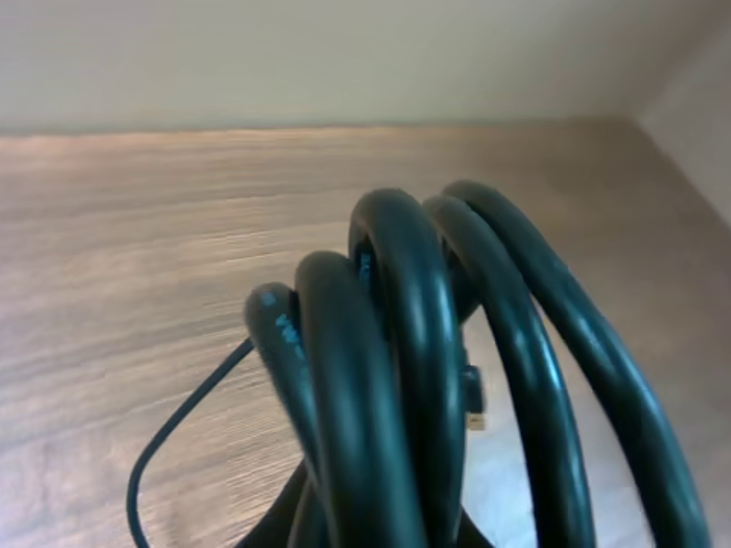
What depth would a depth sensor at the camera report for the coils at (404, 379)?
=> 0.069 meters
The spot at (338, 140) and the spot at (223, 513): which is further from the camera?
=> the spot at (338, 140)
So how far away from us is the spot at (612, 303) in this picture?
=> 0.582 meters
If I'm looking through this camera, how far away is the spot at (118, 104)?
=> 0.465 meters
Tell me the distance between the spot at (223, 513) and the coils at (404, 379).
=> 0.318 meters
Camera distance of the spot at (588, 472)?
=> 0.442 meters
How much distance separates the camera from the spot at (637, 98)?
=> 0.827 meters
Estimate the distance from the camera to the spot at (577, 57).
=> 0.676 meters
